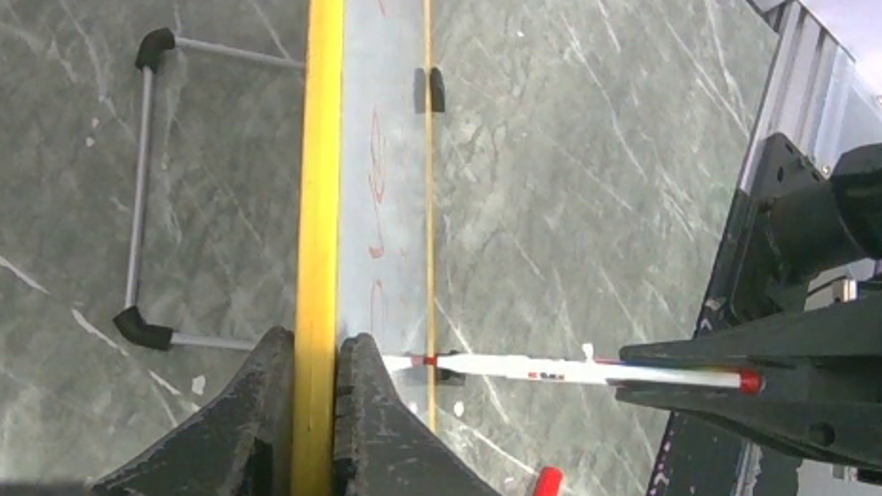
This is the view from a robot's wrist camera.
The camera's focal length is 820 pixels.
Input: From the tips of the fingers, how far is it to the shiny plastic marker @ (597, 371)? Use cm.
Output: 21.5 centimetres
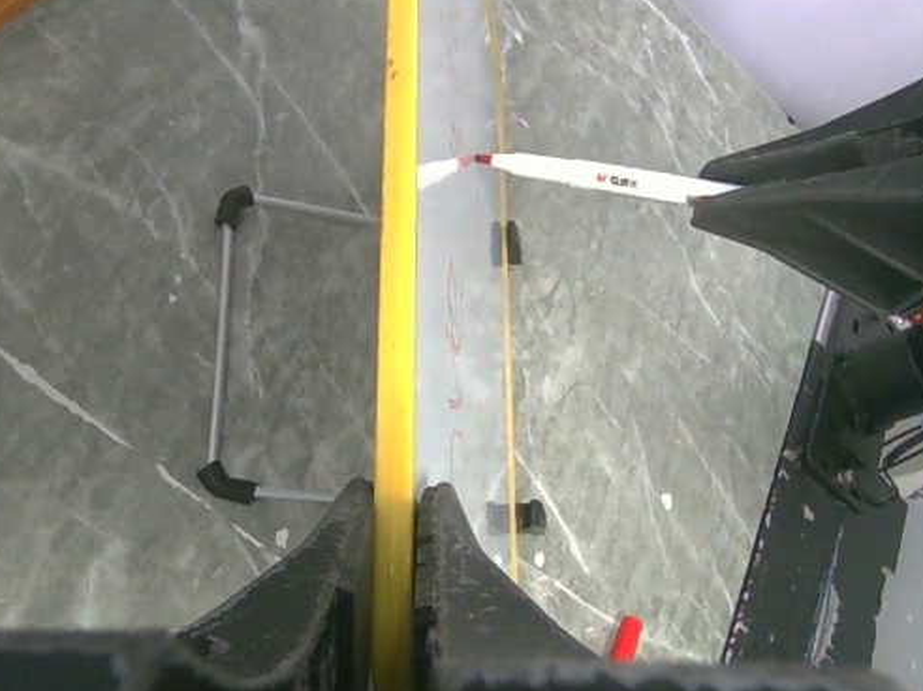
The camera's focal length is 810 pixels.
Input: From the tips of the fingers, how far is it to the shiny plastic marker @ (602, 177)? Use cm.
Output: 18.1 centimetres
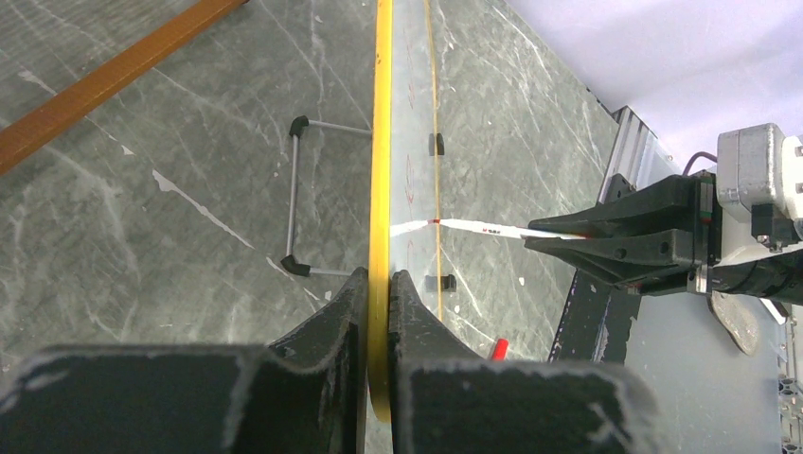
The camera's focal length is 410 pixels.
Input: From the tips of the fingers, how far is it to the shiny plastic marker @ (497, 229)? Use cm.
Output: 23.0 centimetres
